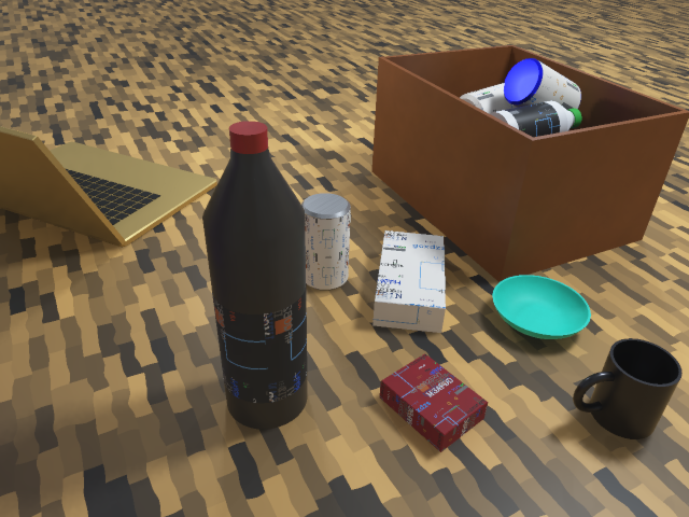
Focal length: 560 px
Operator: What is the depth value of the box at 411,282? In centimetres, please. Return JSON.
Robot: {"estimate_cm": 73.8}
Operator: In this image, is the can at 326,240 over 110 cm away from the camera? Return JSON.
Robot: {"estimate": false}
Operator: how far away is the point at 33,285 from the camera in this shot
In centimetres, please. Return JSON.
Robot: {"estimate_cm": 78.0}
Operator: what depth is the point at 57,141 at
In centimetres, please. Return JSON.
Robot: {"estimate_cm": 117.9}
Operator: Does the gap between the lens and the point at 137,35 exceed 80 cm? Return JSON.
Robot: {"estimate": true}
